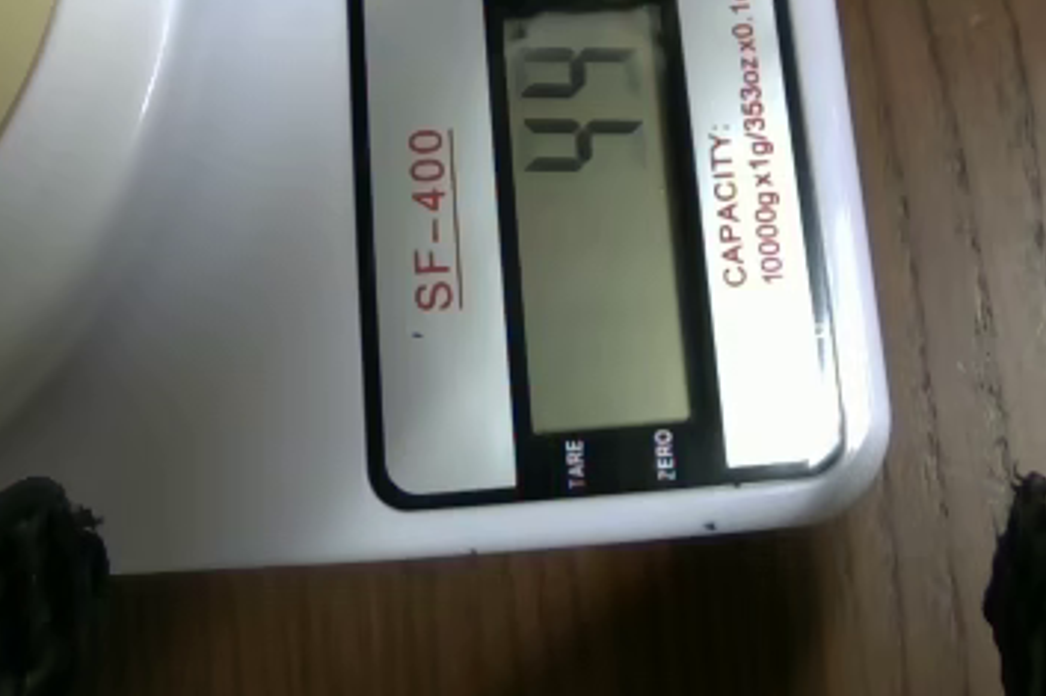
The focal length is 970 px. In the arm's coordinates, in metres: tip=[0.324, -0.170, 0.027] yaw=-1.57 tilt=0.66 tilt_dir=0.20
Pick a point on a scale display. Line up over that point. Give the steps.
Scale display: at (597, 359)
Going straight down, the gripper lands at: (564, 527)
Error right in the image ≈ 0.004 m
Error up in the image ≈ 0.019 m
Image right, in the arm's axes = (cos(yaw), sin(yaw)) = (cos(-1.57), sin(-1.57)) = (0.001, -1.000)
Image up, in the arm's axes = (-sin(yaw), cos(yaw)) = (1.000, 0.001)
Move = error right * image right + error up * image up = 0.004 * (0.001, -1.000) + 0.019 * (1.000, 0.001) = (0.019, -0.004) m
Target = tip + move = (0.324, -0.170) + (0.019, -0.004) = (0.343, -0.174) m
Distance to move = sqrt(0.019^2 + (-0.004)^2) = 0.019 m
Lined up to begin with (within 0.02 m)? 0.019 < 0.02, so yes
